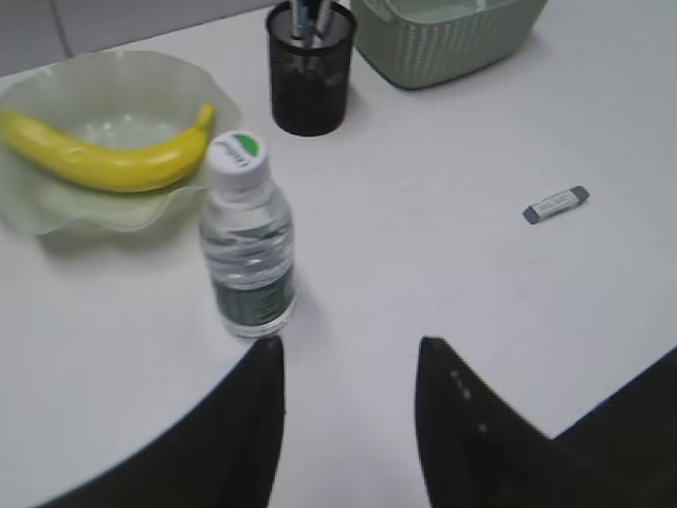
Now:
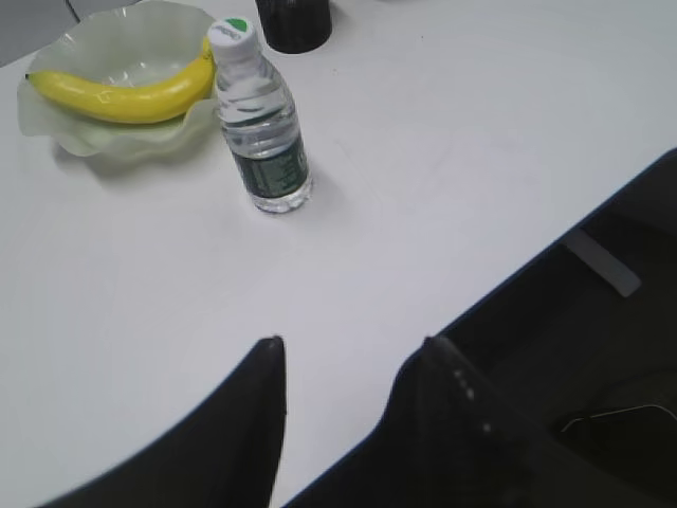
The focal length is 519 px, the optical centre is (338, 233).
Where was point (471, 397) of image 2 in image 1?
on the gripper
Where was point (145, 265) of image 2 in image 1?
[79, 379]
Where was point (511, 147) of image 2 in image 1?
[527, 300]
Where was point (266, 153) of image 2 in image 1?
[247, 286]
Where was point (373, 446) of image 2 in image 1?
out of view
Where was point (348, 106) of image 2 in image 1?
[351, 212]
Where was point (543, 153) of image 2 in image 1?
[561, 315]
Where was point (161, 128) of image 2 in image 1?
[134, 199]
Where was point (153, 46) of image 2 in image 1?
[144, 98]
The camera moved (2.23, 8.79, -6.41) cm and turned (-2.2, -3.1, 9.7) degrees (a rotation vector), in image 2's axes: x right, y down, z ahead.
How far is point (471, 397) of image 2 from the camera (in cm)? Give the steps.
Same point in image 1: it moves with the camera, so can't triangulate
Depth ≈ 8.9 cm
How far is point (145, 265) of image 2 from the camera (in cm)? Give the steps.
Same point in image 1: (79, 379)
Lens distortion: small
With the camera's turn undone = (79, 379) rotated by (2.2, 3.1, -9.7) degrees = (141, 392)
Disparity in y = 392 - 265 = 127 px
Pixels from centre = 392 - 233 = 159 px
Depth = (focal length · move down - pixels from centre · move ahead) / disparity = (519 · 8.79 - 159 · (-6.41)) / 127 = (4562.01 - (-1019.19)) / 127 = 5581.2 / 127 = 43.9 cm
